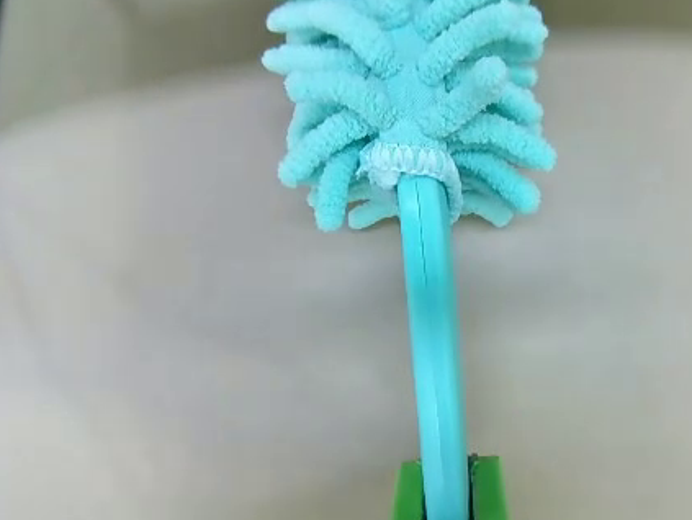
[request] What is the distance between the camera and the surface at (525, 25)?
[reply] around 124 mm
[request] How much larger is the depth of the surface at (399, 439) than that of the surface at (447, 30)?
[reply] around 74 mm
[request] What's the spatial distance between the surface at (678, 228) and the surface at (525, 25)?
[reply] around 105 mm
